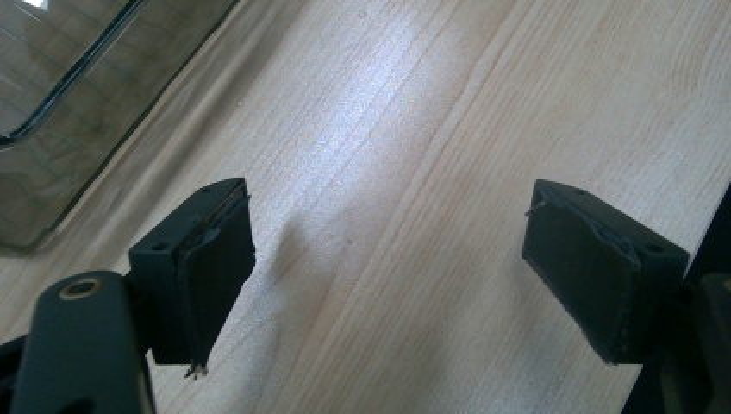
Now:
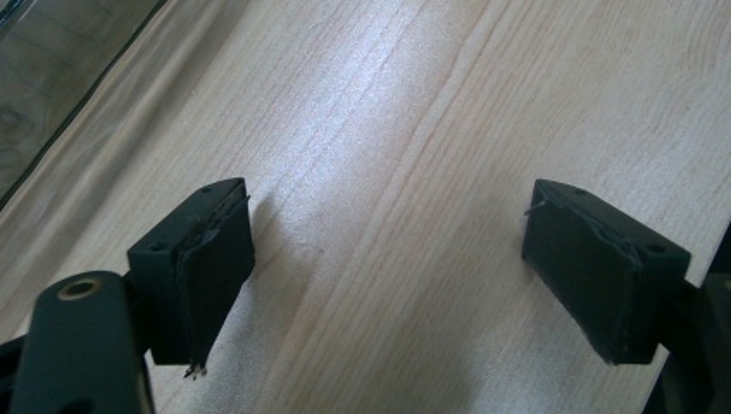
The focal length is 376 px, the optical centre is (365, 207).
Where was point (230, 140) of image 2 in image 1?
[271, 145]
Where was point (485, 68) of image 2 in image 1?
[493, 85]
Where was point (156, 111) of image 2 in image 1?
[207, 119]
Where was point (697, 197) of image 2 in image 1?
[681, 200]
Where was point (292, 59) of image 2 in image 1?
[325, 76]
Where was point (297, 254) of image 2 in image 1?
[328, 245]
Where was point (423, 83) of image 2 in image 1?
[439, 98]
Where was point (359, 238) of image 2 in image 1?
[382, 232]
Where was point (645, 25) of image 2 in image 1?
[635, 50]
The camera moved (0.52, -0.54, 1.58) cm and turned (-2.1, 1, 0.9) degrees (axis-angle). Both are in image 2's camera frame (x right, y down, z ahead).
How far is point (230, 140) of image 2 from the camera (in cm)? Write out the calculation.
Same point in image 1: (271, 145)
Lens distortion: small
Corrected for the turn = (271, 145) rotated by (2.1, -1, -0.9) degrees = (262, 132)
Parallax in x = 262 - 230 = 32 px
Pixels from centre = 262 - 365 = -103 px
Depth = (focal length * move right - pixels from centre * move ahead) / parallax = (376 * 0.52 - (-103) * 1.58) / 32 = (195.52 - (-162.74)) / 32 = 358.26 / 32 = 11.2 cm
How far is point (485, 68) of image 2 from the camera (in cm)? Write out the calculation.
Same point in image 1: (493, 85)
Lens distortion: small
Corrected for the turn = (493, 85) rotated by (2.1, -1, -0.9) degrees = (485, 68)
Parallax in x = 485 - 485 = 0 px, too small to triangulate
Estimated depth ≈ 11.4 cm
